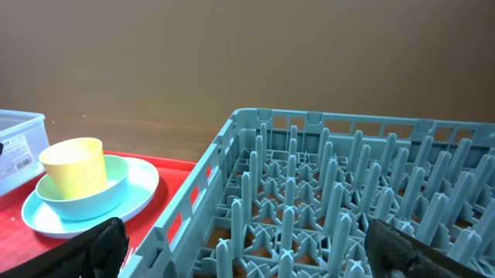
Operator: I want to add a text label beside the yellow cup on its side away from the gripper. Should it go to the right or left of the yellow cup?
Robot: Left.
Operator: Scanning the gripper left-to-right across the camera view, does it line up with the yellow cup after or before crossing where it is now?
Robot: Before.
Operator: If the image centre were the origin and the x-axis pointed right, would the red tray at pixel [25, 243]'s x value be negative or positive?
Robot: Negative.
